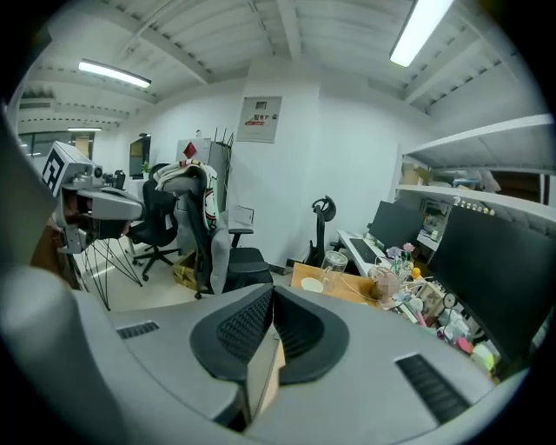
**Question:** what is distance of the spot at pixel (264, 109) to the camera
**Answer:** The spot at pixel (264, 109) sits 1.23 m from the camera.

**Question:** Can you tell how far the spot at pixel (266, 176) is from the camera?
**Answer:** Seen from the camera, the spot at pixel (266, 176) lies at a depth of 1.43 m.

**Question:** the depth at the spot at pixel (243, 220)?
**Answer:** The spot at pixel (243, 220) is at a depth of 1.61 m.

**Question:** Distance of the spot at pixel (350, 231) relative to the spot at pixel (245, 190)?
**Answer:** Measured point to point, the spot at pixel (245, 190) and the spot at pixel (350, 231) are 1.42 m apart.

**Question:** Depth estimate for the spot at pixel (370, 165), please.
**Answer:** The camera sees the spot at pixel (370, 165) at a depth of 1.30 m.

